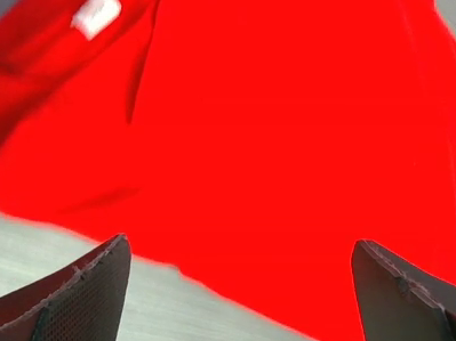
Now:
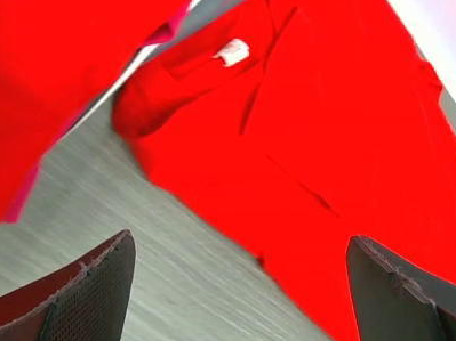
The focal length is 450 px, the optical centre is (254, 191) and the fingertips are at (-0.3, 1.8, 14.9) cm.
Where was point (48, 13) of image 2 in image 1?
out of view
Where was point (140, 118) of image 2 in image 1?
out of view
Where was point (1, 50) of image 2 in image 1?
out of view
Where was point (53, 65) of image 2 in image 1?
out of view
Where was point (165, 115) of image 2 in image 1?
[5, 130]
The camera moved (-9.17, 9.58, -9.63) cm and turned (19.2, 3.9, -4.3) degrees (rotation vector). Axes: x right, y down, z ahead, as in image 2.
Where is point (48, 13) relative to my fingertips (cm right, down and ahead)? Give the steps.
Same point in image 1: out of view, so can't triangulate
Depth ~ 16.3 cm
Right of the camera ~ -7.6 cm
Down from the camera ~ -6.6 cm
Offset = (right, down, depth) - fingertips = (-7.6, -6.6, 16.3) - (-0.3, 1.8, 14.9) = (-7.3, -8.4, 1.4) cm
Between the fingers? no
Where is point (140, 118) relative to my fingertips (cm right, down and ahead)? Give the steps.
Same point in image 1: out of view, so can't triangulate
Depth ~ 32.8 cm
Right of the camera = (x - centre x) * depth / focal length = (140 - 254) * 32.8 / 450 = -8.3 cm
Down from the camera = (y - centre y) * depth / focal length = (118 - 191) * 32.8 / 450 = -5.3 cm
Offset = (right, down, depth) - fingertips = (-8.3, -5.3, 32.8) - (-0.3, 1.8, 14.9) = (-8.0, -7.1, 17.9) cm
Between the fingers? no
